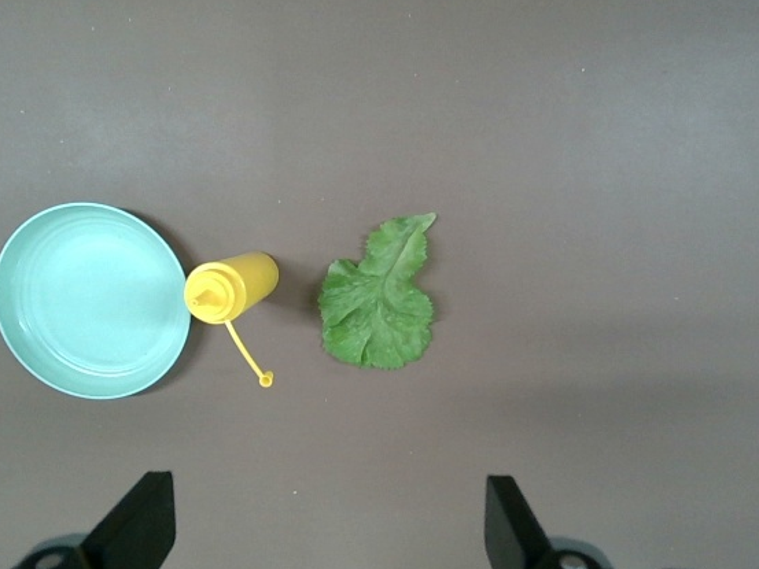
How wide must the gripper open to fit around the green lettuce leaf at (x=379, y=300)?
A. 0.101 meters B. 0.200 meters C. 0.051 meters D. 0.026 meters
A
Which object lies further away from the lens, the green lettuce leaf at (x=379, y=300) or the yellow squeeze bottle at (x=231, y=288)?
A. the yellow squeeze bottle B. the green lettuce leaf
B
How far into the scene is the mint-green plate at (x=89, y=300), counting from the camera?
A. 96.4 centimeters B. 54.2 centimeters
B
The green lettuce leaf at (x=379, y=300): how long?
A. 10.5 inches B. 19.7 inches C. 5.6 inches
C
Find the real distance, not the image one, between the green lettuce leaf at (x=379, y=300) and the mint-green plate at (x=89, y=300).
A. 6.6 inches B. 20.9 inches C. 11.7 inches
C
